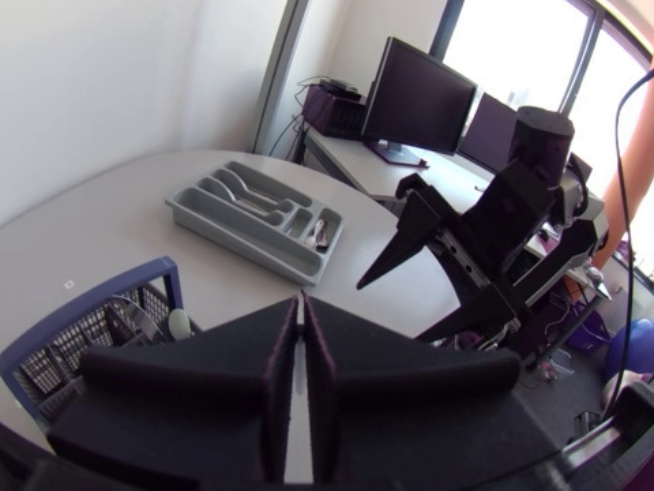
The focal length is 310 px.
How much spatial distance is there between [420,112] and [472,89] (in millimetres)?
403

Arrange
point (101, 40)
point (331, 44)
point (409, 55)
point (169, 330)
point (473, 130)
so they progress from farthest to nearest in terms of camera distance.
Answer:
point (331, 44) > point (473, 130) > point (409, 55) > point (101, 40) > point (169, 330)

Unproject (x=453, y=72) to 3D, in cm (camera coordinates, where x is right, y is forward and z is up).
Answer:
(63.4, 124.6, 81.7)

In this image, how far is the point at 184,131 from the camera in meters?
0.928

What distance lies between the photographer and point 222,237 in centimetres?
58.9

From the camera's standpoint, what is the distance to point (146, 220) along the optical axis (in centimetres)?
58.8

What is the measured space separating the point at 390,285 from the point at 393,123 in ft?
2.841

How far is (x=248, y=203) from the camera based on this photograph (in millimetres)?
749

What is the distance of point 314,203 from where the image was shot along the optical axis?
30.92 inches

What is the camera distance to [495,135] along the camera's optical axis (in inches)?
58.77

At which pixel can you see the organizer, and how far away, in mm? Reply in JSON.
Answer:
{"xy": [196, 217], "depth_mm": 569}

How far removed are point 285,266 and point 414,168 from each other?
44.44 inches

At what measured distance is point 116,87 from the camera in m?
0.562

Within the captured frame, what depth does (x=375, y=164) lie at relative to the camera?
4.321ft

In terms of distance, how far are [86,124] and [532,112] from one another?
32.89 inches

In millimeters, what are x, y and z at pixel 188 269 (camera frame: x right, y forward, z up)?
(-256, 534, -48)

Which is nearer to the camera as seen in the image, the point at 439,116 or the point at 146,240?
the point at 146,240

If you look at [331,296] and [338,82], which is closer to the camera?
[331,296]
